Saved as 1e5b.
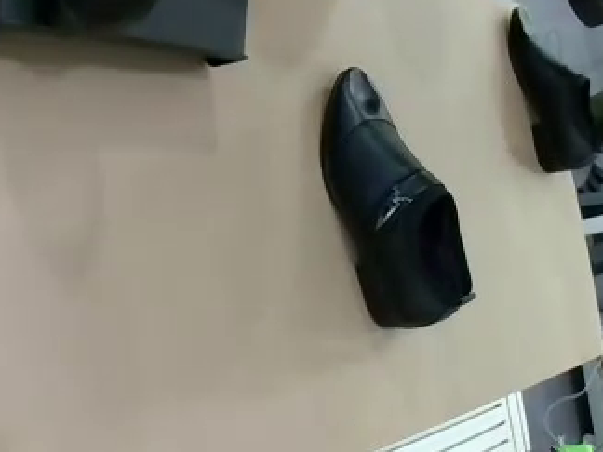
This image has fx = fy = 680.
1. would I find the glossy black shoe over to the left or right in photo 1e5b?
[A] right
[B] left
[A]
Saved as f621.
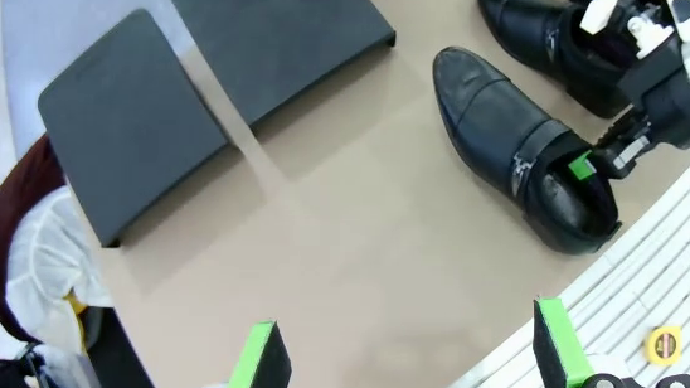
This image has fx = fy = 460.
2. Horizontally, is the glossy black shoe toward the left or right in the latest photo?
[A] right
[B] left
[A]
